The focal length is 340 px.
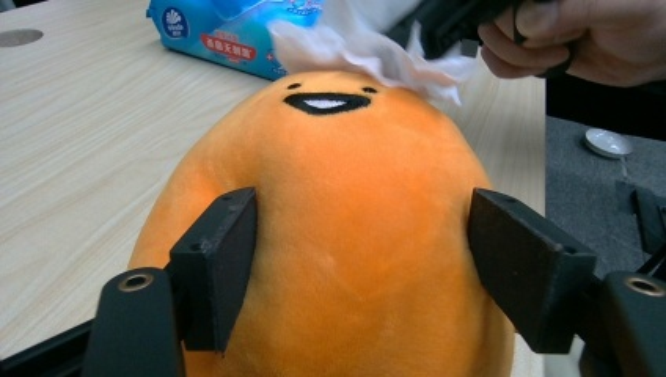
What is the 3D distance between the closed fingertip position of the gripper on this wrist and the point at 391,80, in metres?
0.054

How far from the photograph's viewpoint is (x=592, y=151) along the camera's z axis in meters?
1.303

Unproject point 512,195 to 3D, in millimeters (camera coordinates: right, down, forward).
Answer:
(117, 4, 222)

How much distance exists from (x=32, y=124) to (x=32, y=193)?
0.081m

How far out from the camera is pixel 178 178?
10.3 centimetres

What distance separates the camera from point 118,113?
0.872 feet

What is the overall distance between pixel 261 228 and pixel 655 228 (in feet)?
4.509

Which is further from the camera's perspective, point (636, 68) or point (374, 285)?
point (636, 68)

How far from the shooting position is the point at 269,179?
3.59 inches

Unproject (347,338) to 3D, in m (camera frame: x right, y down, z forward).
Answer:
(0.004, 0.035, 0.080)

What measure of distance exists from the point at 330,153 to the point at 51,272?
0.166 meters

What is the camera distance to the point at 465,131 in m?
0.271

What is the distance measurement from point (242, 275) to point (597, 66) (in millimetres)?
236

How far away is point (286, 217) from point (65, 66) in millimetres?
352

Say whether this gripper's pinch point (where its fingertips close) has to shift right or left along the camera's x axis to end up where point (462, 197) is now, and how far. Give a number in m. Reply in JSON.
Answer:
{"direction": "right", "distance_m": 0.028}

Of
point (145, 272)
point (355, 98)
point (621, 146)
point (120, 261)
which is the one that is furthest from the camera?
point (621, 146)

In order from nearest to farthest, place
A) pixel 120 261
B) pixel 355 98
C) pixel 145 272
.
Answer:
pixel 145 272 → pixel 355 98 → pixel 120 261

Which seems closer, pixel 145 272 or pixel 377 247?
pixel 145 272

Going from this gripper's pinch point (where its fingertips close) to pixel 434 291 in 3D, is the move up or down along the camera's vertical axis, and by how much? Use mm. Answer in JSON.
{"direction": "down", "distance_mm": 18}

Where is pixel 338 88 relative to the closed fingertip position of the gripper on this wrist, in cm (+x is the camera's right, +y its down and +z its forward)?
(-0.8, -4.1, 0.0)

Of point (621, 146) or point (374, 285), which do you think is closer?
point (374, 285)

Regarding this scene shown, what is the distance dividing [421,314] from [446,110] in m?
0.243

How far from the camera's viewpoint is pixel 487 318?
8.7cm

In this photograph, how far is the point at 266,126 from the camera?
0.099 m

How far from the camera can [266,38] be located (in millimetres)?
282

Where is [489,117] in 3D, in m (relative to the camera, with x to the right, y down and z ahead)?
(0.133, -0.061, 0.288)

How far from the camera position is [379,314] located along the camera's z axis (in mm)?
82
